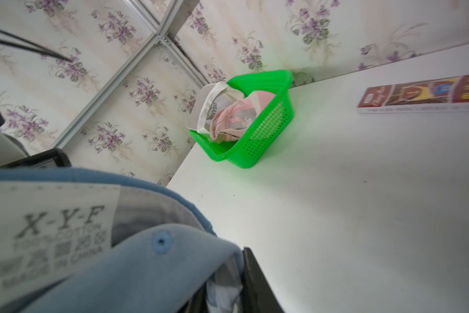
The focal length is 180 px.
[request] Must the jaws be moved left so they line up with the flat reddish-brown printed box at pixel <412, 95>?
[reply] no
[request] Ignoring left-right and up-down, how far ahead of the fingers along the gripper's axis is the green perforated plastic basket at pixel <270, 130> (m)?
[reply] 0.345 m
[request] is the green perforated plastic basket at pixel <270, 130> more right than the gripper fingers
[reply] yes
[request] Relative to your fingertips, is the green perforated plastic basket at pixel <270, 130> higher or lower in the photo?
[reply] higher
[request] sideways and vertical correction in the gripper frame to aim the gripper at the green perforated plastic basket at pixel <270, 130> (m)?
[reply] right 0.120 m; down 0.050 m
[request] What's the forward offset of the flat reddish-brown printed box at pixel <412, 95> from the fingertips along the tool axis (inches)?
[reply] 8.7 in
